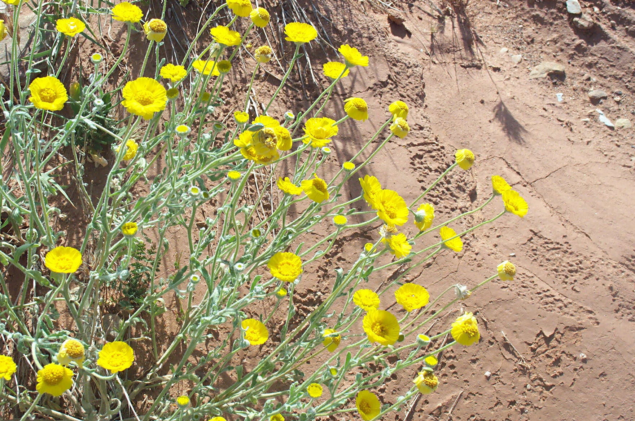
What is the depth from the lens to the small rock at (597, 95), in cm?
236.1
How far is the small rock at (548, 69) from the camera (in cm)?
236.1
